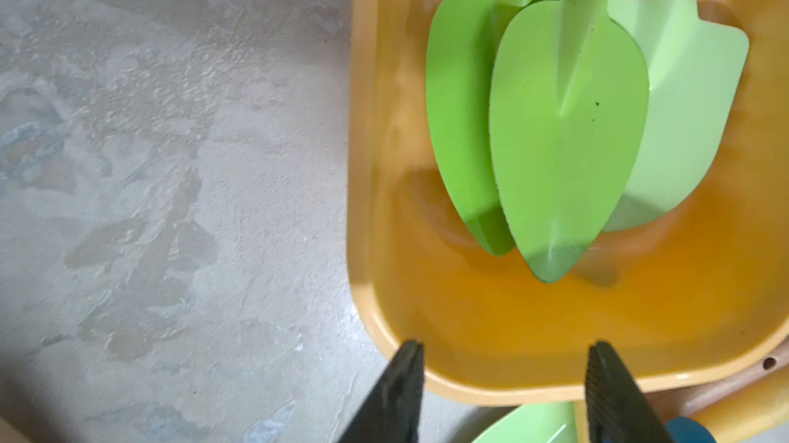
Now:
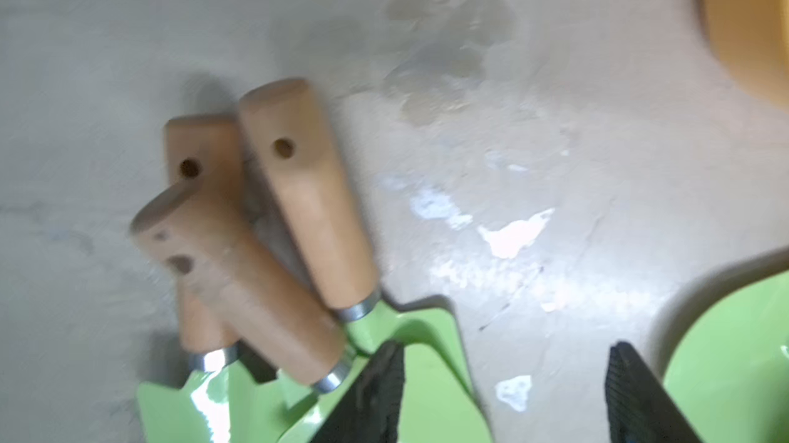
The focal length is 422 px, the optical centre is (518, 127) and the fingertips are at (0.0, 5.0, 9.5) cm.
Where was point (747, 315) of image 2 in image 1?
[506, 440]
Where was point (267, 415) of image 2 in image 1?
out of view
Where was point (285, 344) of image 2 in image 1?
out of view
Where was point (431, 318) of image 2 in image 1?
out of view
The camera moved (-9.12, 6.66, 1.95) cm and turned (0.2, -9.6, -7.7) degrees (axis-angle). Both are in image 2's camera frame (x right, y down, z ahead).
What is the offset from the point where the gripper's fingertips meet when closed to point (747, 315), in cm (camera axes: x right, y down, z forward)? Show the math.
Match in image 1: (506, 440)
Lens distortion: small
With the camera's turn undone = (506, 440) rotated by (-0.2, 9.6, 7.7) degrees = (535, 443)
Disparity in x = 535 - 747 = -212 px
Pixels from centre = 535 - 518 = 17 px
Depth = (focal length * move right - pixels from centre * move ahead) / disparity = (422 * (-9.12) - 17 * 1.95) / (-212) = (-3848.64 - 33.15) / (-212) = -3881.79 / (-212) = 18.3 cm
Right of the camera ≈ 10.0 cm
Down from the camera ≈ 7.7 cm
Offset = (right, down, depth) - fingertips = (10.0, 7.7, 18.3) - (0.0, 5.0, 9.5) = (10.0, 2.7, 8.8) cm
Between the fingers? no
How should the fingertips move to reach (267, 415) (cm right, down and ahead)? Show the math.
Match in image 1: out of view, so can't triangulate
Depth ≈ 16.8 cm
Right of the camera ≈ -10.0 cm
Down from the camera ≈ 10.8 cm
Offset = (right, down, depth) - fingertips = (-10.0, 10.8, 16.8) - (0.0, 5.0, 9.5) = (-10.0, 5.8, 7.3) cm
Between the fingers? no
